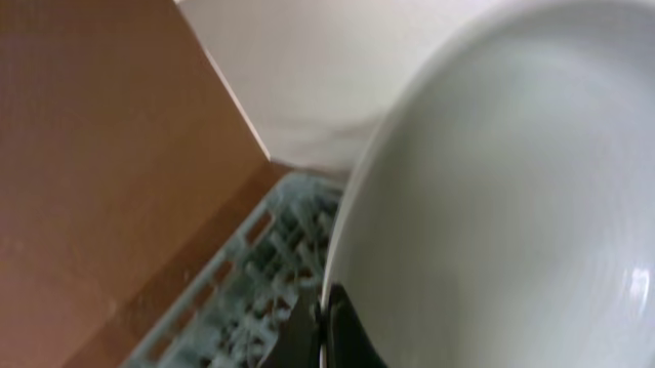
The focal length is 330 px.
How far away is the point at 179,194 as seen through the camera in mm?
637

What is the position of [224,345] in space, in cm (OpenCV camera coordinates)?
(-14.0, 22.2, 45.3)

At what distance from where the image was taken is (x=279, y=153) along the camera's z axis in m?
0.749

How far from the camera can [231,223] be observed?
65.8 cm

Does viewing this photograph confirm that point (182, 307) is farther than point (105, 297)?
No

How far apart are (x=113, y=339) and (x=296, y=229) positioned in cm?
36.2

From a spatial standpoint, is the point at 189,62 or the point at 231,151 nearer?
the point at 189,62

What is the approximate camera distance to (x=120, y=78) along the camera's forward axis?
0.521 m

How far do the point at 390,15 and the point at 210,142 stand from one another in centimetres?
44.8

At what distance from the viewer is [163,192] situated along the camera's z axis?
61.2 centimetres

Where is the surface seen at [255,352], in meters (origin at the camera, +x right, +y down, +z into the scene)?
(-0.094, 0.220, 0.432)

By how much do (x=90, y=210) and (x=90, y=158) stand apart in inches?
3.34

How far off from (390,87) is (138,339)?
55.0cm

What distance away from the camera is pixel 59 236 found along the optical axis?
0.505 metres

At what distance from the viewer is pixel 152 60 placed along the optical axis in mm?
551

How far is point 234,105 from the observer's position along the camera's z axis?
687mm

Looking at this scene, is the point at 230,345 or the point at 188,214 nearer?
the point at 230,345
